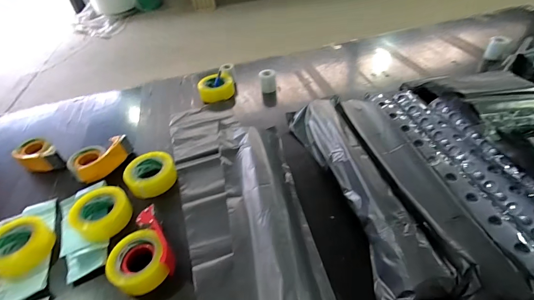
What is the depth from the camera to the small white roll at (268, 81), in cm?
114.6
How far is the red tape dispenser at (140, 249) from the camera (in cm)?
64.3
